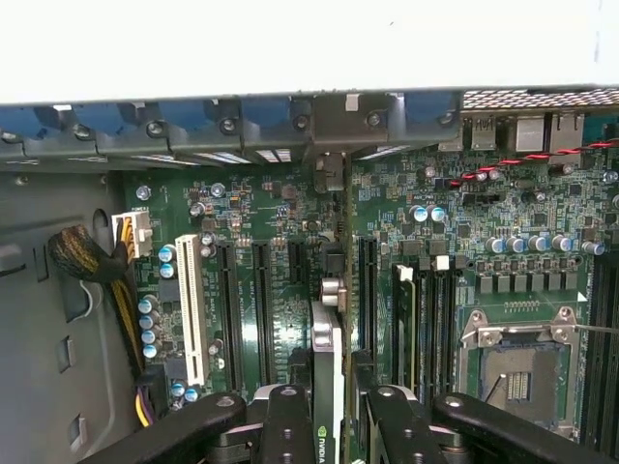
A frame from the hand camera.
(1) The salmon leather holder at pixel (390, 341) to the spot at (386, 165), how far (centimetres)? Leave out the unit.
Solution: No salmon leather holder visible
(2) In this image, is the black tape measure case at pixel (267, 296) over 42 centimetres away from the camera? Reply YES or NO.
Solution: Not found
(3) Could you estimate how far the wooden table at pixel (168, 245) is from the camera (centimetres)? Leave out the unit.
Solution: Not in the image
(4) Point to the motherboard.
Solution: (464, 208)
